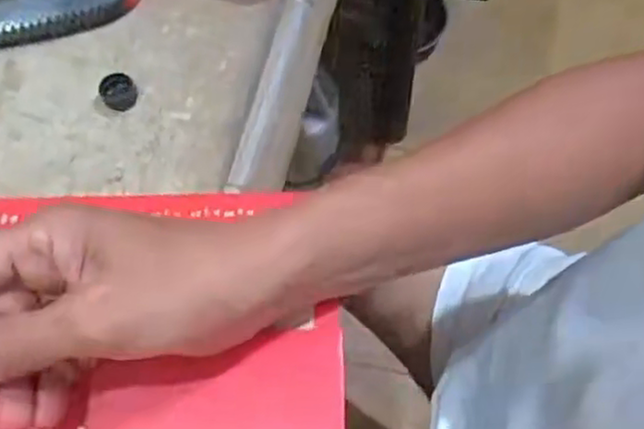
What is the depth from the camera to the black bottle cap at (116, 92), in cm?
41.8
